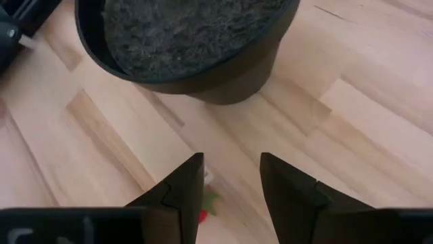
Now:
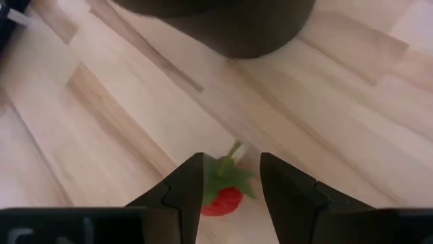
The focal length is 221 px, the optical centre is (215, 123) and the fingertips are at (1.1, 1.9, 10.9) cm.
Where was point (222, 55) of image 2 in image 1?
[201, 99]
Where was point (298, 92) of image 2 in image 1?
[255, 135]
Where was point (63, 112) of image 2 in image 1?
[62, 130]
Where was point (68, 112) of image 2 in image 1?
[66, 130]
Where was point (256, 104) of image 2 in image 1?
[224, 141]
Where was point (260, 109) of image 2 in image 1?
[228, 146]
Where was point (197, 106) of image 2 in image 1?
[178, 137]
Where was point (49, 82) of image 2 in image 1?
[49, 102]
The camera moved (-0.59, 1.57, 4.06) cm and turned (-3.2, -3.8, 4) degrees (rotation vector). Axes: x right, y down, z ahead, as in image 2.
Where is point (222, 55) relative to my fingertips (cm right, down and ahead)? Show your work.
Match in image 1: (201, 99)
Lens distortion: small
Corrected for the turn = (201, 99) rotated by (3.2, 3.8, -4) degrees = (214, 87)
Disparity in y = 87 − 55 = 32 px
Pixels from centre = 87 − 123 = -36 px
Depth = (focal length × move down − pixels from centre × move ahead) ÷ disparity = (221 × 1.57 − (-36) × 4.06) ÷ 32 = (346.97 − (-146.16)) ÷ 32 = 493.13 ÷ 32 = 15.4 cm
Right of the camera = (x − centre x) × depth ÷ focal length = (222 − 215) × 15.4 ÷ 221 = 0.5 cm
Down from the camera = (y − centre y) × depth ÷ focal length = (55 − 123) × 15.4 ÷ 221 = -4.7 cm
From the fingertips = (right, down, depth) − fingertips = (0.5, -4.7, 15.4) − (1.1, 1.9, 10.9) = (-0.6, -6.6, 4.5) cm
Between the fingers? no
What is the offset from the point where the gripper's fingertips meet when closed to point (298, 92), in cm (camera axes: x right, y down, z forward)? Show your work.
Match in image 1: (255, 135)
Lens distortion: small
Corrected for the turn = (255, 135) rotated by (3.2, 3.8, -4) degrees = (271, 119)
Disparity in x = 271 − 298 = -27 px
Pixels from centre = 271 − 215 = 56 px
Depth = (focal length × move right − pixels from centre × move ahead) ÷ disparity = (221 × (-0.59) − 56 × 4.06) ÷ (-27) = (-130.39 − 227.36) ÷ (-27) = -357.75 ÷ (-27) = 13.2 cm
Right of the camera = (x − centre x) × depth ÷ focal length = (298 − 215) × 13.2 ÷ 221 = 5.0 cm
Down from the camera = (y − centre y) × depth ÷ focal length = (92 − 123) × 13.2 ÷ 221 = -1.9 cm
From the fingertips = (right, down, depth) − fingertips = (5.0, -1.9, 13.2) − (1.1, 1.9, 10.9) = (3.9, -3.8, 2.3) cm
Between the fingers? no
